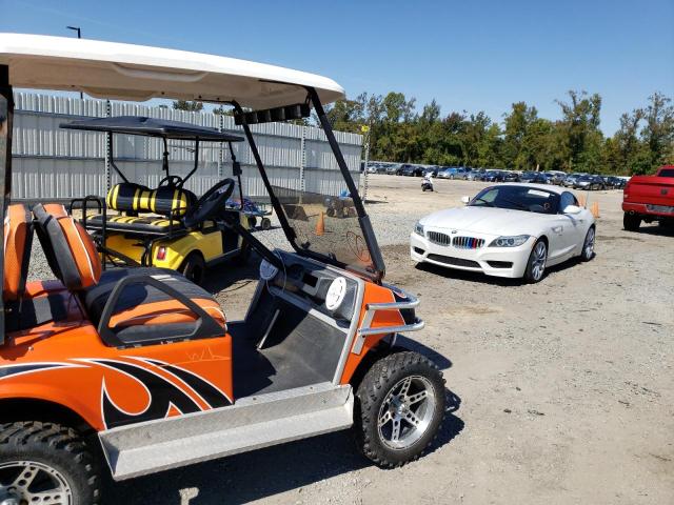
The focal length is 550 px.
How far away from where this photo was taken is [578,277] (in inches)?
355

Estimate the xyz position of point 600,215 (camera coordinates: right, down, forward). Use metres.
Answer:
(10.34, -1.47, 21.69)

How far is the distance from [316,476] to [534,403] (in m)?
2.01

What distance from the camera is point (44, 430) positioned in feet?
7.50

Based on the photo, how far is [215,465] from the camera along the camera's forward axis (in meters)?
3.26

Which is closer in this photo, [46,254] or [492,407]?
[46,254]

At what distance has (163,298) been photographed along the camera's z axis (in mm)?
2879

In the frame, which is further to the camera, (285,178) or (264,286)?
(285,178)

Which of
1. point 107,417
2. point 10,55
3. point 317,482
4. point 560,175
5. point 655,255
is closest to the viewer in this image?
point 10,55

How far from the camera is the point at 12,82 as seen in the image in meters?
2.82

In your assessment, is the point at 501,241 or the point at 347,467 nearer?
the point at 347,467

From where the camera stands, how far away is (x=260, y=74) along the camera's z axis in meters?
2.71

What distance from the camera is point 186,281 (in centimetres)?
335

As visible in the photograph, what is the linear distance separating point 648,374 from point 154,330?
4.49 metres

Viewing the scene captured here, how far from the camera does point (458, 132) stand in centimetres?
7269

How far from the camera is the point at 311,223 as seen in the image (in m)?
3.87

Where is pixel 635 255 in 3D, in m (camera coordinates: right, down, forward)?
(6.26, 0.06, 11.60)

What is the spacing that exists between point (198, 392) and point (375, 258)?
49.8 inches

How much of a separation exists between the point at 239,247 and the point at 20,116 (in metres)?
7.15

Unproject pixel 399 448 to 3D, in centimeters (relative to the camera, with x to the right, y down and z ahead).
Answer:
(38, 118, 332)

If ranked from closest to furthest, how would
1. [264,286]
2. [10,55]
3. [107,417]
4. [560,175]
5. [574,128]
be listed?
[10,55] < [107,417] < [264,286] < [560,175] < [574,128]

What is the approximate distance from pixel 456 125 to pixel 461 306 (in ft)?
228

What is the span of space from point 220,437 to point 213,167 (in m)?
13.4
